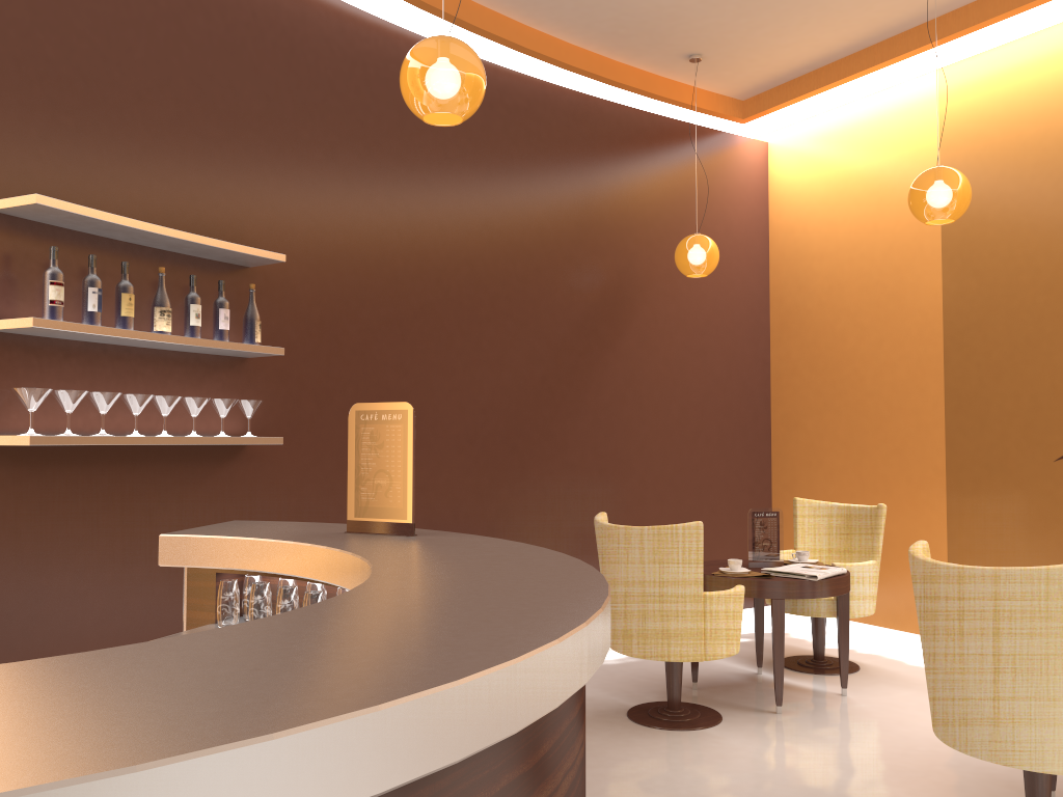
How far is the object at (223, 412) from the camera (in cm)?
421.7
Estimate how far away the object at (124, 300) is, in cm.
377.9
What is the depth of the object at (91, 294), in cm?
363.8
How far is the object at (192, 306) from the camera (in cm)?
408.1
